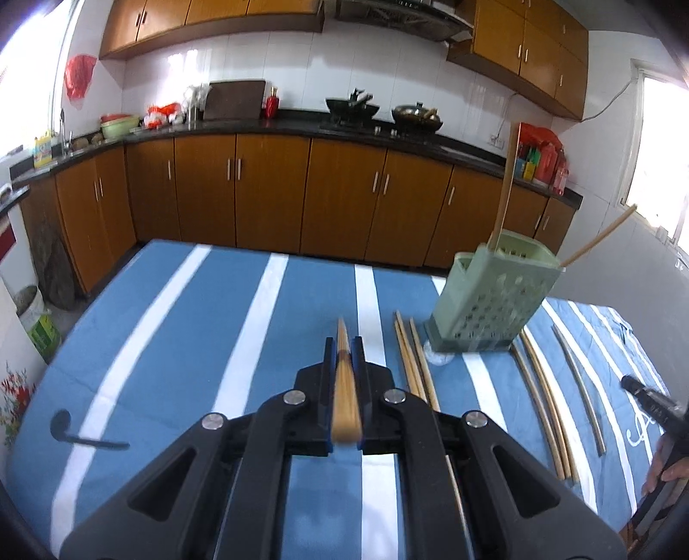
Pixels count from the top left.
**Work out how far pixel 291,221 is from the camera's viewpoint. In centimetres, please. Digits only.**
139.1

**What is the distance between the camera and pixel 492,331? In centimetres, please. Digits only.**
28.0

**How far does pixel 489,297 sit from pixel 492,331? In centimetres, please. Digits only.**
6.5

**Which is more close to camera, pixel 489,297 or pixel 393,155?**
pixel 489,297

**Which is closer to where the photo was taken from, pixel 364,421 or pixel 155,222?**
pixel 364,421

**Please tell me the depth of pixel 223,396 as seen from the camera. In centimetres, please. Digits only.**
20.4

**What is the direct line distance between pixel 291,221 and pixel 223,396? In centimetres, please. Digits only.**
127.3

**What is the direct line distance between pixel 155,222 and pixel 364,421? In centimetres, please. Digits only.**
175.4

